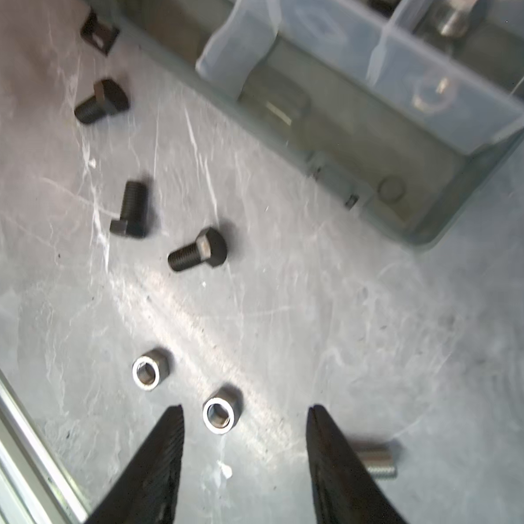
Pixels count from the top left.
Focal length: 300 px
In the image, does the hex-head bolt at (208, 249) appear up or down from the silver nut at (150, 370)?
up
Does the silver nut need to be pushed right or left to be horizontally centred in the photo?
right
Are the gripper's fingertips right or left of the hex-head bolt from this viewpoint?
right
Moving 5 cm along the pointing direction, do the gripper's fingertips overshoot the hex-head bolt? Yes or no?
No.
